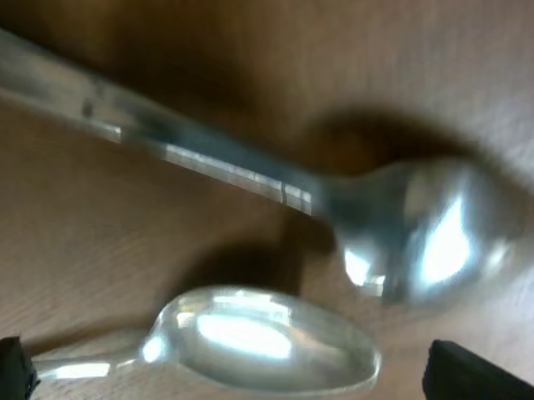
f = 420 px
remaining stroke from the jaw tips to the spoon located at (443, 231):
2.3cm
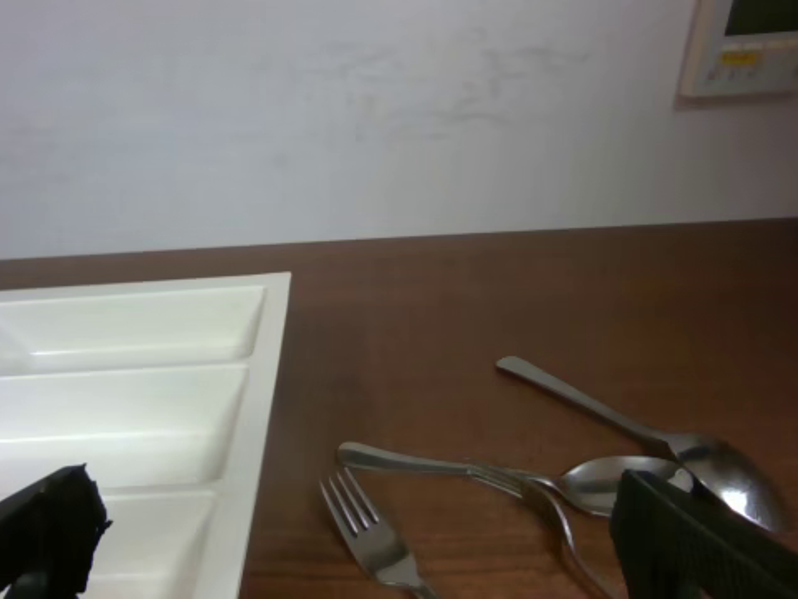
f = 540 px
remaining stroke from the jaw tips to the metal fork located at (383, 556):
12.1cm
